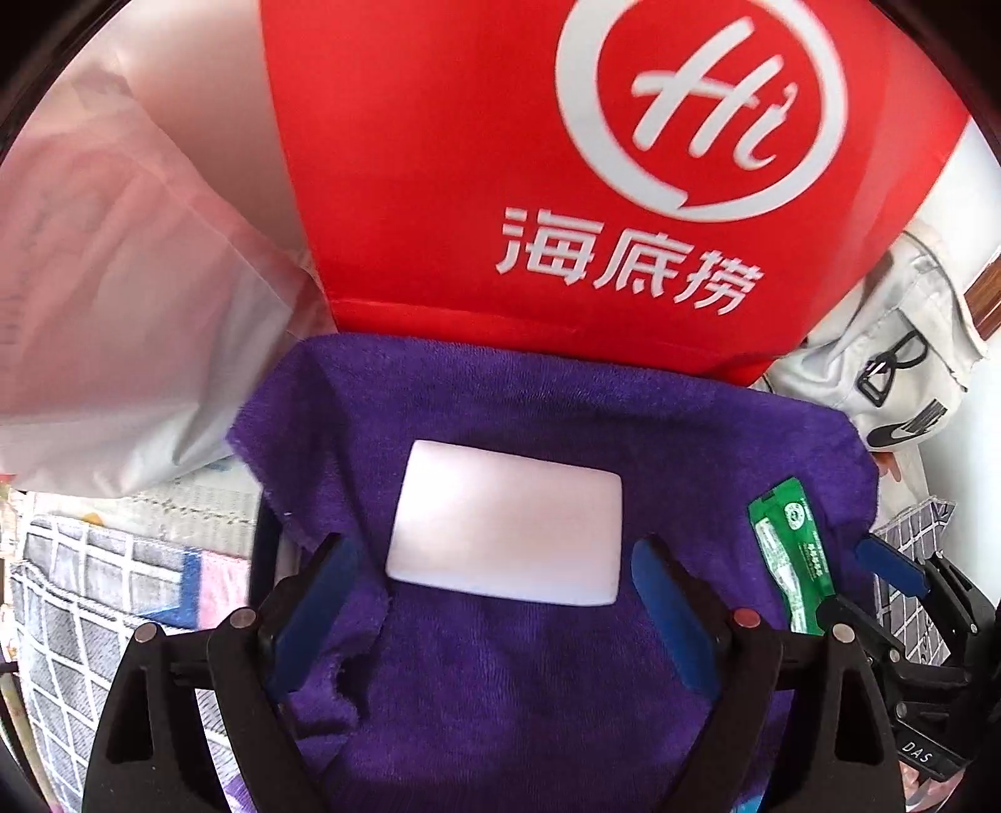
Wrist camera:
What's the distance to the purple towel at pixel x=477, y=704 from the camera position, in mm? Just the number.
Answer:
127
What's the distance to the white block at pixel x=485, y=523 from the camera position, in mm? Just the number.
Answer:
129
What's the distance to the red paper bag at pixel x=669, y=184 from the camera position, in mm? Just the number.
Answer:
83
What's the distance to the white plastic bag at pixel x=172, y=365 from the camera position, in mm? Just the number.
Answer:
99
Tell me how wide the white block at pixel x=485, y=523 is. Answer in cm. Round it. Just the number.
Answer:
5
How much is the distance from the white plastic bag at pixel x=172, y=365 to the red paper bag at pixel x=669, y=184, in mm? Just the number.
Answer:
170
